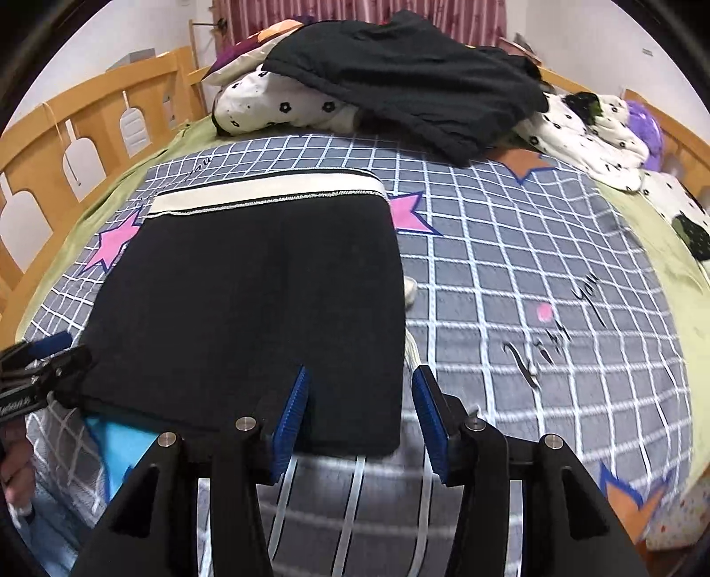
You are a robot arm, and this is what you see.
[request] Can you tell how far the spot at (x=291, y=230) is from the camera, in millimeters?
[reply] 206 mm
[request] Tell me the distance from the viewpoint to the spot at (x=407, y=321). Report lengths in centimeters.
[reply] 21.4 cm
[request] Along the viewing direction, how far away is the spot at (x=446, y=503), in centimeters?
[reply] 12.5 cm
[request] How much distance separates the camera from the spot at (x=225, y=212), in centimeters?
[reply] 23.4 cm
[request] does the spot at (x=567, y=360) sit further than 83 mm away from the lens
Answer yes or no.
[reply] Yes
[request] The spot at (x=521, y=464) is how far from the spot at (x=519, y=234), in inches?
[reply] 11.8 in
